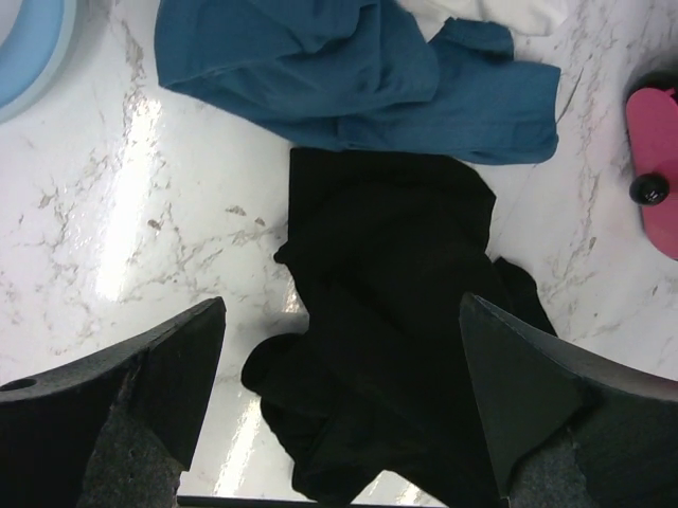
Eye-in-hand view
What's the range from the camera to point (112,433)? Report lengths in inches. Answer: 3.1 in.
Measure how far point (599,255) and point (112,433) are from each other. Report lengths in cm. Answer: 48.0 cm.
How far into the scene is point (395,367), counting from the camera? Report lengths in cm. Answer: 31.7 cm.
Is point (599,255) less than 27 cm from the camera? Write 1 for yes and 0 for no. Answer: 0
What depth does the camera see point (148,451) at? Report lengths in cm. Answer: 9.3 cm.
